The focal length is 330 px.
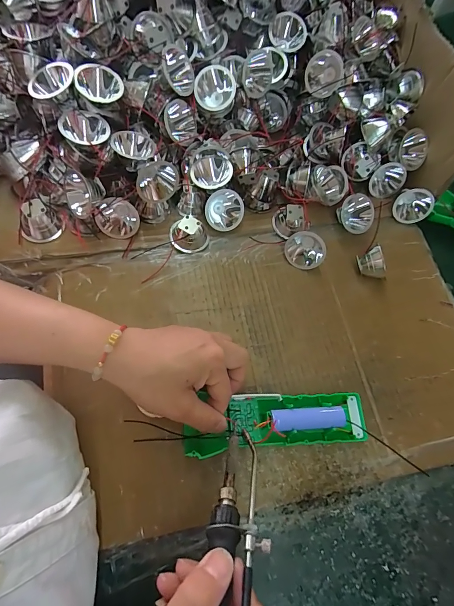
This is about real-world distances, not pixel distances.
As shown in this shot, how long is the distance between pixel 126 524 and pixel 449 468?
282 mm

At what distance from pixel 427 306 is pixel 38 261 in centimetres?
40.5

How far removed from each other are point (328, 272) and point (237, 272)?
0.10 metres

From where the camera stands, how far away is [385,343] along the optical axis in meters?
0.34

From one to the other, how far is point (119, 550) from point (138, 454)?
0.233ft

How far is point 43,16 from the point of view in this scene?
0.33 metres

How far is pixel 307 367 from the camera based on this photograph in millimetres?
327

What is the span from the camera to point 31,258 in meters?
0.33

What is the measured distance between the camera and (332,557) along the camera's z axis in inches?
10.70

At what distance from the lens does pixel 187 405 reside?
241mm

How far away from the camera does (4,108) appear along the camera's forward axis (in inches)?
12.94

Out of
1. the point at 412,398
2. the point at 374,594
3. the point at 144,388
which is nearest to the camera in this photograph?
the point at 144,388

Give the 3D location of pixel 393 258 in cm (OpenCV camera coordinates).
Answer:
(18.8, -5.0, 37.4)

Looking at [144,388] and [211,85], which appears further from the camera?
[211,85]

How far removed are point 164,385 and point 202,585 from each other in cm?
11.2

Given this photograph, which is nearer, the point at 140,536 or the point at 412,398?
the point at 140,536

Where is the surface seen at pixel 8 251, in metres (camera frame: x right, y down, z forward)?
(-0.215, -0.050, 0.329)

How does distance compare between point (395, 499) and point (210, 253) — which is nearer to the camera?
point (395, 499)

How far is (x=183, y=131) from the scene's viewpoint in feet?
1.16

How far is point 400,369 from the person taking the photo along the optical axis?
0.33m

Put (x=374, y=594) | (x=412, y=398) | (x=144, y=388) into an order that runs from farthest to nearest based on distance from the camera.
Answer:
(x=412, y=398)
(x=374, y=594)
(x=144, y=388)

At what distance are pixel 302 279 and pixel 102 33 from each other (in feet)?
0.97

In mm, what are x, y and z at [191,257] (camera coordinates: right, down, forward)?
(-38, -49, 361)
